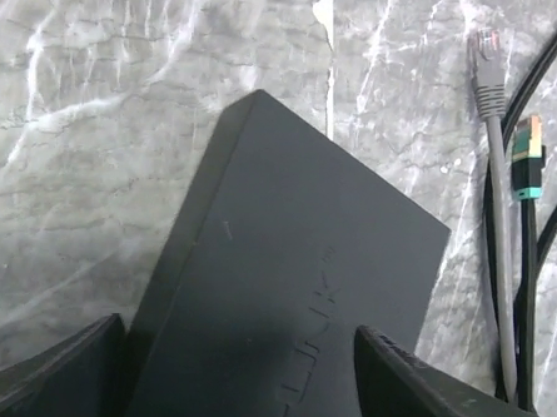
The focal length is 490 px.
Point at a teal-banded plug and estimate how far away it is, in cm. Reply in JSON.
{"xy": [527, 140], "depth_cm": 24.8}
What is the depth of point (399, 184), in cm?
21.6
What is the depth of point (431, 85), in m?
0.224
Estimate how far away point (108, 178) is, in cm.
15.1
